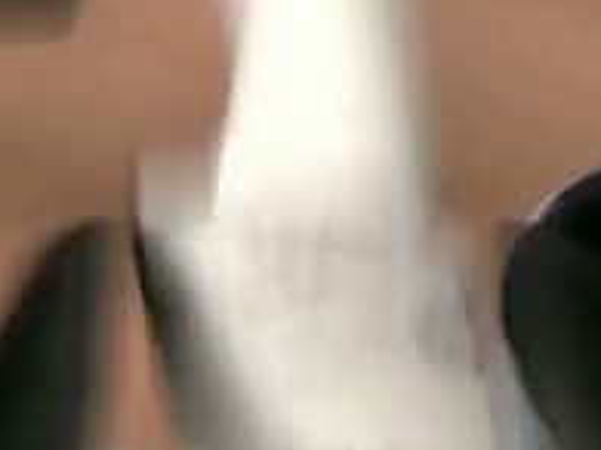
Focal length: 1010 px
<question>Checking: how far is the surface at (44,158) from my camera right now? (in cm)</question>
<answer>68.4 centimeters</answer>
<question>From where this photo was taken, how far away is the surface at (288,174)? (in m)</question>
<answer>0.140 meters</answer>
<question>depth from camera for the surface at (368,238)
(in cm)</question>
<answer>13.7 centimeters</answer>
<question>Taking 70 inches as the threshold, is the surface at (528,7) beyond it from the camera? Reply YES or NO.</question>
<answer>NO</answer>
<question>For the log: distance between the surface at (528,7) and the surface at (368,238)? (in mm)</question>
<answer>634 millimeters</answer>
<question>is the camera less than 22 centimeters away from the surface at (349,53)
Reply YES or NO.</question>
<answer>YES</answer>
